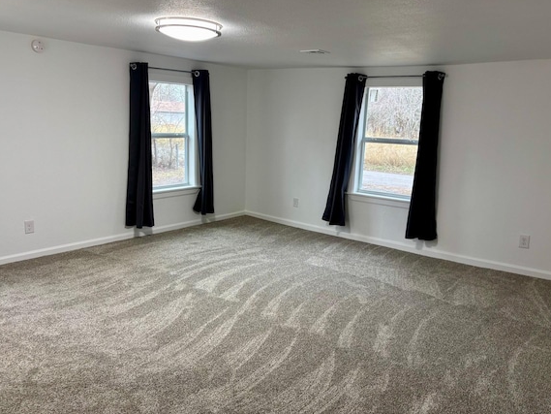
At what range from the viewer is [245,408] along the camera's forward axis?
96.6 inches

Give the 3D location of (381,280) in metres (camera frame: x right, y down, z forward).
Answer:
(1.00, 0.70, 4.46)

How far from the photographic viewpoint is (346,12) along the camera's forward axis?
264cm

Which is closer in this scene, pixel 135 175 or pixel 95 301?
pixel 95 301

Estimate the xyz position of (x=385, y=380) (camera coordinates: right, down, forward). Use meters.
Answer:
(0.65, 1.03, 2.77)

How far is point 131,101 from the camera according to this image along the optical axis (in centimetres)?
517

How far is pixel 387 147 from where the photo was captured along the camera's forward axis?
5.59 m

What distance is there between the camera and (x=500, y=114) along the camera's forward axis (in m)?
4.71

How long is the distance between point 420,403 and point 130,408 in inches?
61.2

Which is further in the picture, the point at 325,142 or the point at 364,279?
the point at 325,142

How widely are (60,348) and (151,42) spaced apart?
9.09ft

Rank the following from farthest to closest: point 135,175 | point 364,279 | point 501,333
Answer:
point 135,175, point 364,279, point 501,333

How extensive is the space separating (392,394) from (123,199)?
380cm

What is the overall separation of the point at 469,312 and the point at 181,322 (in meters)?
2.28

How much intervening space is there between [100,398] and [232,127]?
4.63m

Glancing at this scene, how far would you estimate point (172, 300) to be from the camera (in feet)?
12.4

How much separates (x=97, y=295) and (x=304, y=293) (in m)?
1.73

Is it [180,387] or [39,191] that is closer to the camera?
[180,387]

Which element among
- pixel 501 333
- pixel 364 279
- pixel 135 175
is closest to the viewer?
pixel 501 333

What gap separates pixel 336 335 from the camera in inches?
130

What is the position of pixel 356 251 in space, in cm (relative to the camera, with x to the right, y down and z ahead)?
(93, 51, 539)

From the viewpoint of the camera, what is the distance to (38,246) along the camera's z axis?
4.66 m

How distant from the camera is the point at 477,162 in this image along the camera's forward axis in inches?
193
